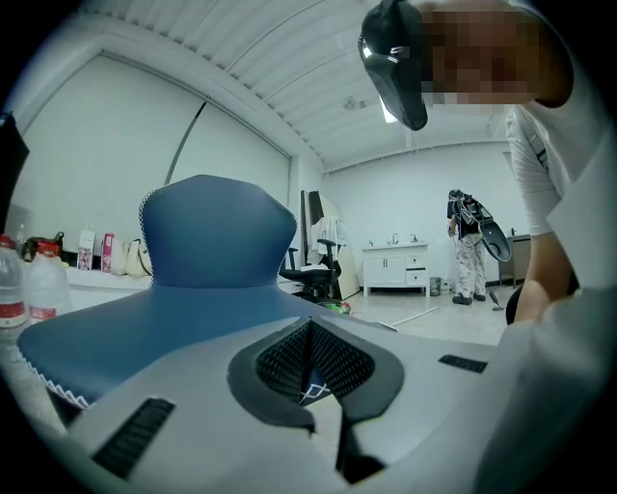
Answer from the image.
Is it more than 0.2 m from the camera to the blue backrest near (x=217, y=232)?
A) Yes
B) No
A) Yes
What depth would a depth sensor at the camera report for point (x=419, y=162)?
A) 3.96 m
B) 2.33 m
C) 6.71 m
B) 2.33 m
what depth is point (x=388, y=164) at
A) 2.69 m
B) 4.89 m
A) 2.69 m
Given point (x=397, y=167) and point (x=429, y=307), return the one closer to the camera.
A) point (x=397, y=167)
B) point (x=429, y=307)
B) point (x=429, y=307)
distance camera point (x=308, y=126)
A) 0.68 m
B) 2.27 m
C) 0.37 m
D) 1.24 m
B) 2.27 m
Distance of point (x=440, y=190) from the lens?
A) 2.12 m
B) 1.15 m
A) 2.12 m
